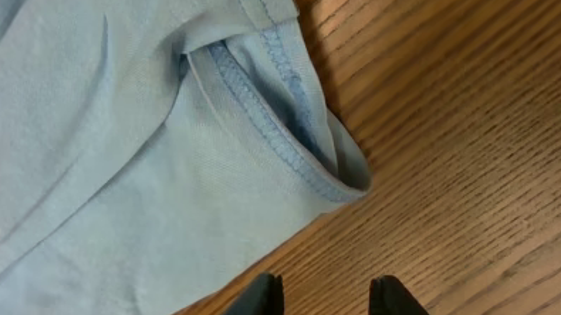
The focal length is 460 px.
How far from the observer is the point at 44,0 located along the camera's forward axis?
18.4 centimetres

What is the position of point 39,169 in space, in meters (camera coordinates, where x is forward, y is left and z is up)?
(0.214, 0.106, -0.005)

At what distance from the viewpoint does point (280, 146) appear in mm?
182

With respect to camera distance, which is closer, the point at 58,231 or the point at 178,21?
the point at 178,21

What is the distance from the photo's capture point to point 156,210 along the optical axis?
0.688 ft

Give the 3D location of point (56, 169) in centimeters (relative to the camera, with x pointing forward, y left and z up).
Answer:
(21.2, 9.8, -0.5)

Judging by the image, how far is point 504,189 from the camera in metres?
0.18

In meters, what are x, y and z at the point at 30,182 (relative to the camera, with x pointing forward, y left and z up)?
(0.217, 0.111, -0.011)

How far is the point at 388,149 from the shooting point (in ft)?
0.59

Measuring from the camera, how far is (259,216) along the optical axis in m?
0.20

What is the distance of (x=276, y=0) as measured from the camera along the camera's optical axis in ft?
0.54

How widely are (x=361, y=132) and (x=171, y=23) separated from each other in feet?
0.28

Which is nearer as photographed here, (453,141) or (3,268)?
(453,141)

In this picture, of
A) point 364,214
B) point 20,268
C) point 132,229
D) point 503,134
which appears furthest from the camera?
point 20,268

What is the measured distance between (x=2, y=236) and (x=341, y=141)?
16.8cm

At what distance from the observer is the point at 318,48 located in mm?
172

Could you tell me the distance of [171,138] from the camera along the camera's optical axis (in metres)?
0.20

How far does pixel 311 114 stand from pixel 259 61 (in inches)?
1.11

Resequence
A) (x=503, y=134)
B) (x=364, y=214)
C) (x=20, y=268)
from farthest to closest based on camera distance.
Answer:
(x=20, y=268), (x=364, y=214), (x=503, y=134)

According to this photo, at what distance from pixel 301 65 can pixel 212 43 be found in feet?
0.12

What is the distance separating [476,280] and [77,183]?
179 mm

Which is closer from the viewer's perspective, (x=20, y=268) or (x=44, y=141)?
(x=44, y=141)

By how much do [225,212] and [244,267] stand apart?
0.03 metres
